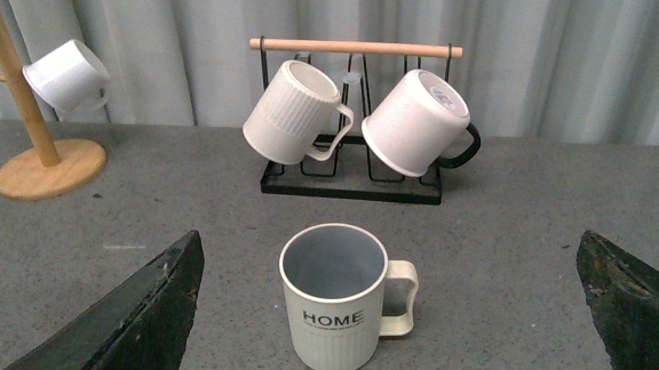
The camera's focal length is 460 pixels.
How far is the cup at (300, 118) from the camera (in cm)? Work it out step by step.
Physical size ~ 11.4 cm
Edges: (273, 160), (328, 78)
Size in pixels = sqrt((328 - 273)**2 + (160 - 78)**2) = 99 px
Distance from the camera = focal length * physical size / size in pixels = 460 * 11.4 / 99 = 53.0 cm
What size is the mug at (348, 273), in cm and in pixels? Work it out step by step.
Physical size ~ 11.3 cm
Edges: (340, 224), (364, 364)
Size in pixels = sqrt((364 - 340)**2 + (364 - 224)**2) = 142 px
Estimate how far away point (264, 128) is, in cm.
50.8
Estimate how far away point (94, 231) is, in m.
0.513
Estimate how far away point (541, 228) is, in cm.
51.8
